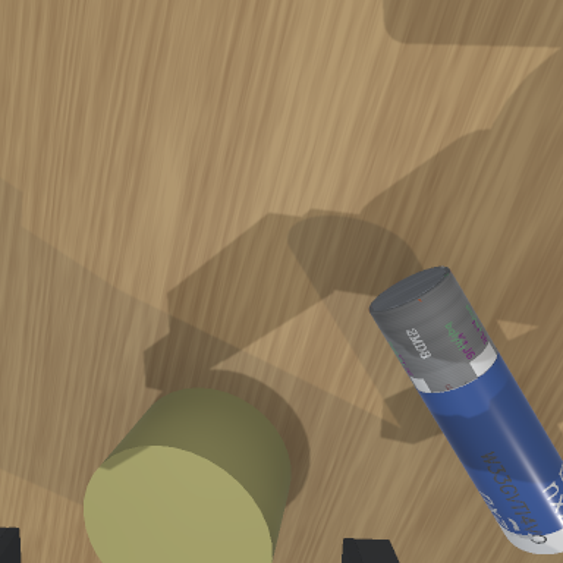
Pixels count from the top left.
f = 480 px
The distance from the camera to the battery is 10.8 cm.
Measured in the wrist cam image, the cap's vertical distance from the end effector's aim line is 0.3 cm up.
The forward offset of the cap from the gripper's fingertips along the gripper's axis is 2.1 cm.
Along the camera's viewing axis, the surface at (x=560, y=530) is 11.1 cm out.
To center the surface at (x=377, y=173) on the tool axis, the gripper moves 4.7 cm right and 8.0 cm up.
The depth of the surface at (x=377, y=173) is 12.1 cm.
